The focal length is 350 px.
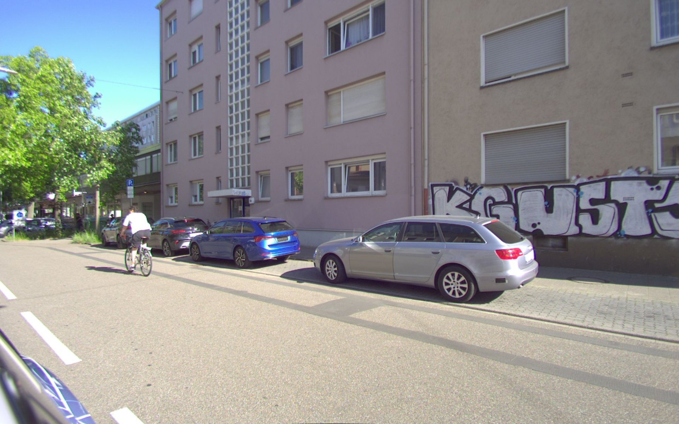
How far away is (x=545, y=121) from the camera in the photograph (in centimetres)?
905

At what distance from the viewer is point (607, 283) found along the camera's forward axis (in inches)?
280

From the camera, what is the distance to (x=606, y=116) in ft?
27.0

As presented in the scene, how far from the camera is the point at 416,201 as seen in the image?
37.3 ft

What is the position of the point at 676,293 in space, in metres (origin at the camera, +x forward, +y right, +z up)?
(6.26, 6.07, -1.43)

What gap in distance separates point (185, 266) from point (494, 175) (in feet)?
32.1

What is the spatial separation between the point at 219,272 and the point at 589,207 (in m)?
9.74

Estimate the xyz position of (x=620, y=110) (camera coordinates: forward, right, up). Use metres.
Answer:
(8.04, 6.53, 2.22)

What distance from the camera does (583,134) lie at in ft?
27.9

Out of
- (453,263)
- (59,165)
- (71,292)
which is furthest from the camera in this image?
(59,165)

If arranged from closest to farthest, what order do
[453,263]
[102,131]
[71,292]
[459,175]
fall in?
[453,263] → [71,292] → [459,175] → [102,131]

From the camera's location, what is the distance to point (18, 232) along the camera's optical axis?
27514 mm

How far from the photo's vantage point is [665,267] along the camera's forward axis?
7.60 metres

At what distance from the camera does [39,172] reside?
24826 millimetres

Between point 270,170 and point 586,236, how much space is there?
1225 centimetres

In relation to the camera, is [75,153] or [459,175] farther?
[75,153]

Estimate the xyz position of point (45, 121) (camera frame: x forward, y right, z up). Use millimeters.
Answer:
(24806, -20311, 6108)

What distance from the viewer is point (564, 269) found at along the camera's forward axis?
8.65 m

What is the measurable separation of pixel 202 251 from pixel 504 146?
32.2ft

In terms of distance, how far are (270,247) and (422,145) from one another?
5.68 m

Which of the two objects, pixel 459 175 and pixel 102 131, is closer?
pixel 459 175

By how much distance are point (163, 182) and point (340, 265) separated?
807 inches
